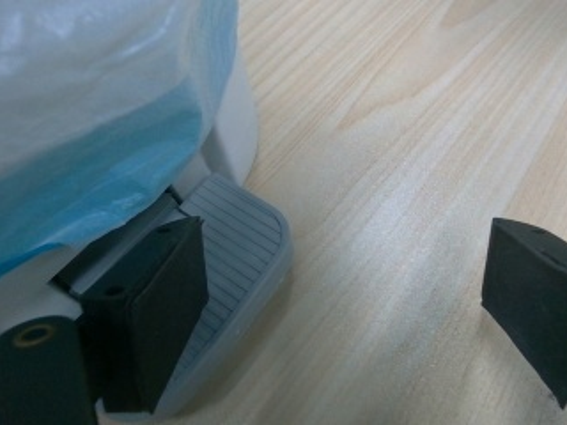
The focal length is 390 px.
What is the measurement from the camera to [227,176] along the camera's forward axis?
0.122 m

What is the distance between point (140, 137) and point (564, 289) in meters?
0.083

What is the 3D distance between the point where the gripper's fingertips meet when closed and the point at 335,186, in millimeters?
33

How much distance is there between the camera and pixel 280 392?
10.5cm

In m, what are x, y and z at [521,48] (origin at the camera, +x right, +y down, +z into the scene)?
(0.109, -0.075, 0.166)

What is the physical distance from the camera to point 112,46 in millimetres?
60

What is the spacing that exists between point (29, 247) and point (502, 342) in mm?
113

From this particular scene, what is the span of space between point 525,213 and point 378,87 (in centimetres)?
8.3

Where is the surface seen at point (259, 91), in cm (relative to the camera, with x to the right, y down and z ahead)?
(-1.1, -5.7, 18.1)

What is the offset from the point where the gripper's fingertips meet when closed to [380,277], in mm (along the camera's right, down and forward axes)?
(11, 13, 5)

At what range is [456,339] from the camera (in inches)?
4.04

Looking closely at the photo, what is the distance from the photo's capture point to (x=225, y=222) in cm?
10.3

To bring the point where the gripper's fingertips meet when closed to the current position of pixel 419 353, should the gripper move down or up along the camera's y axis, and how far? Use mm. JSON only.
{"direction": "down", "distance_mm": 31}

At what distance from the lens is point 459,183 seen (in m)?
0.131

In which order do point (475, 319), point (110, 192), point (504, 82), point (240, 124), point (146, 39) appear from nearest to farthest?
point (146, 39) < point (110, 192) < point (475, 319) < point (240, 124) < point (504, 82)

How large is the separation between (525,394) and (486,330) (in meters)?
0.017

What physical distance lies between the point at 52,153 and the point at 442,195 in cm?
11.3

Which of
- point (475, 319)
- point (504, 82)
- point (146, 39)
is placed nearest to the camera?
point (146, 39)

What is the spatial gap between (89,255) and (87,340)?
0.036m

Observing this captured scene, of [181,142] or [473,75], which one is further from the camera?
[473,75]

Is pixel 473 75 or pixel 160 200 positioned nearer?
pixel 160 200

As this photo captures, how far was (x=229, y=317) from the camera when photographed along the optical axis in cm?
9.2

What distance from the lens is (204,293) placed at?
0.091 meters

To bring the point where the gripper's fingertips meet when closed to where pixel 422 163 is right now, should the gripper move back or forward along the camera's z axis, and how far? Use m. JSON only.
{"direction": "forward", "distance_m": 0.027}

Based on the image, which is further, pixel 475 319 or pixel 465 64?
pixel 465 64

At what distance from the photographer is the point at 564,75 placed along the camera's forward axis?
15.2cm

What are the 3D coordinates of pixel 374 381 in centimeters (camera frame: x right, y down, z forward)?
(2.5, 4.5, 10.1)
